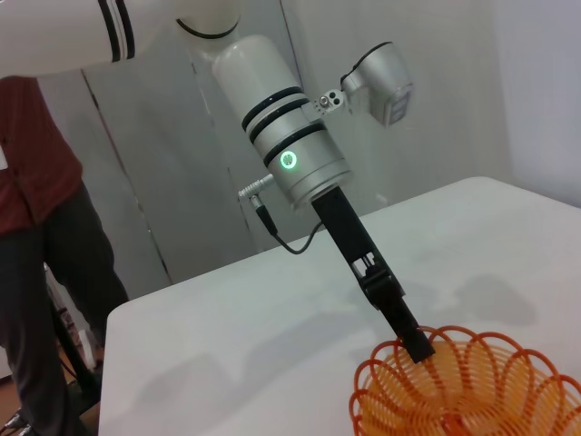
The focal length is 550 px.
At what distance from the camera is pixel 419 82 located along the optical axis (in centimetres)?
104.9

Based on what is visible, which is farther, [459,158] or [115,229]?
[115,229]

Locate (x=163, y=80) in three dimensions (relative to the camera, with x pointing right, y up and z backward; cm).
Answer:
(-46.2, 48.5, -192.3)

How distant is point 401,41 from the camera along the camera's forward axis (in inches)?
42.12

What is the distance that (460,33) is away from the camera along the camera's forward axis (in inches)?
33.86

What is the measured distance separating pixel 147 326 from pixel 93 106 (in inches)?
56.58

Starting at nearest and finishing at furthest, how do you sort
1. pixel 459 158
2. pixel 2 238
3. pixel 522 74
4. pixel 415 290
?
pixel 415 290 < pixel 522 74 < pixel 459 158 < pixel 2 238

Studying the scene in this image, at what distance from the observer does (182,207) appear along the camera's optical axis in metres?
2.104

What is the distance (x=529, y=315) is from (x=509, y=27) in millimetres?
412

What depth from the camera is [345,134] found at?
1.621 metres

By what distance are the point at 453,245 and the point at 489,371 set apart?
31.3 cm

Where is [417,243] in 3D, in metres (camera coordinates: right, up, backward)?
(0.158, -0.032, -0.721)

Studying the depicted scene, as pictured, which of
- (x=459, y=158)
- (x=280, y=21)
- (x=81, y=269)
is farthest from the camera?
(x=280, y=21)

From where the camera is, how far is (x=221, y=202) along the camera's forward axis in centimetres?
212.1

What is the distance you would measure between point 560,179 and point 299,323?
0.413 metres

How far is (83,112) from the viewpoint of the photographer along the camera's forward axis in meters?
1.921

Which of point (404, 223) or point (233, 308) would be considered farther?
point (404, 223)

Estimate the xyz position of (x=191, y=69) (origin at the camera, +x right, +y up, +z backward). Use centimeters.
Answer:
(-36.8, 52.4, -192.7)

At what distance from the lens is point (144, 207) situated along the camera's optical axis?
2084 mm

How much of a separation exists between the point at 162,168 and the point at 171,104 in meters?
0.238

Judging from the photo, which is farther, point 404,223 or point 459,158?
point 459,158

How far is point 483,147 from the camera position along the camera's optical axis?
0.907 m

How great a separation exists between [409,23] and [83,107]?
1.306 meters
